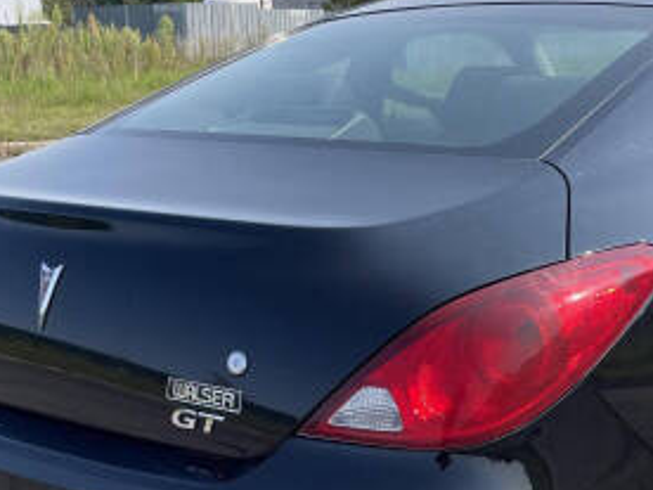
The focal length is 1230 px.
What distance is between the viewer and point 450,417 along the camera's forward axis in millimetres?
1805

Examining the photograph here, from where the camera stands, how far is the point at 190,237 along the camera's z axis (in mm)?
2069

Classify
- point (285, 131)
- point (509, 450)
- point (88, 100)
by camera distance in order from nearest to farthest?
1. point (509, 450)
2. point (285, 131)
3. point (88, 100)

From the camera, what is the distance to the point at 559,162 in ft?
7.18

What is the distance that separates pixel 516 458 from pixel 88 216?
0.88 meters

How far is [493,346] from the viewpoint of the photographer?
1.83 meters

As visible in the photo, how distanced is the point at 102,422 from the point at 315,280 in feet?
1.49

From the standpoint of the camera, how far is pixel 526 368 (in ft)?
6.05

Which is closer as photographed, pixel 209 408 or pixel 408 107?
pixel 209 408

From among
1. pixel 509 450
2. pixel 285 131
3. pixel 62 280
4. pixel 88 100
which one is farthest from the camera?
pixel 88 100

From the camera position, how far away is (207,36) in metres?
23.0

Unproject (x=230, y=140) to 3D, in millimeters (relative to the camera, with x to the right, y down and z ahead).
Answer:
(-200, -217, 2650)

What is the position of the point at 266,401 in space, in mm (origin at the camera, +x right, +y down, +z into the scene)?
(-93, 240, 1889)

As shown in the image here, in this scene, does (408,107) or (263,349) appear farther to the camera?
(408,107)

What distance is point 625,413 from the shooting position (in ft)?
6.38

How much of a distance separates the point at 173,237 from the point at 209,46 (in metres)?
20.4

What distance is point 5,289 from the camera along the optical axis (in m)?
2.22

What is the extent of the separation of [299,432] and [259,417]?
0.23ft

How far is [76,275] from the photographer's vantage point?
213 centimetres

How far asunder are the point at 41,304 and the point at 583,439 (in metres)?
0.95

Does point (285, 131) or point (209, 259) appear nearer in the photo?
point (209, 259)

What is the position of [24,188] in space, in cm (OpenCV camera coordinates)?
(-58, -11, 245)

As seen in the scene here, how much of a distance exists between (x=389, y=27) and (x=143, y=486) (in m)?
1.68
